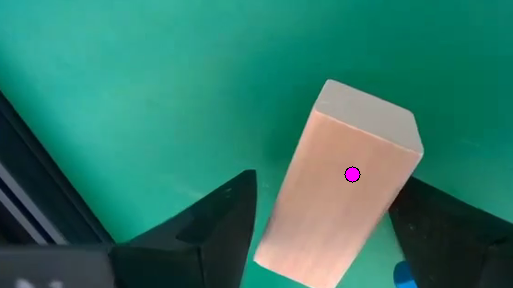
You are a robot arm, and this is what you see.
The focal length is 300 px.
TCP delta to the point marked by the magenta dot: Right by 0.5 centimeters, up by 1.8 centimeters and back by 2.5 centimeters.
